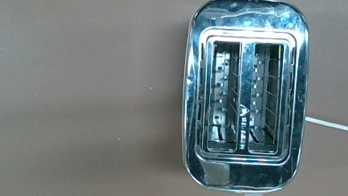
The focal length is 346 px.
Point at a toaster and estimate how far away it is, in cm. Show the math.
Pixel: (245, 106)
Edges: (184, 91), (305, 97)
Size in pixels = √((305 - 184)² + (97 - 91)²) = 121 px
Actual size ≈ 15.1 cm
Distance = focal length × actual size / size in pixels = 346 × 15.1 / 121 = 43.2 cm
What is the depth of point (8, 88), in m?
0.617
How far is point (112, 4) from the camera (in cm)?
60.3
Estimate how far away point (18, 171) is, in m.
0.629
